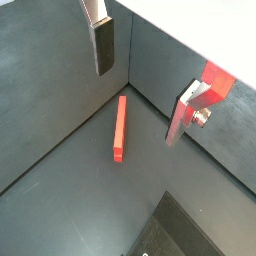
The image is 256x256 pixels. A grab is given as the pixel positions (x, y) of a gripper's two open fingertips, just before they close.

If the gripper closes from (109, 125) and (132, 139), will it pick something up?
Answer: Yes

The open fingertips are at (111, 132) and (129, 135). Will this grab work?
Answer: Yes

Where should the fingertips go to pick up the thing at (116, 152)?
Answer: [[112, 130], [129, 132]]

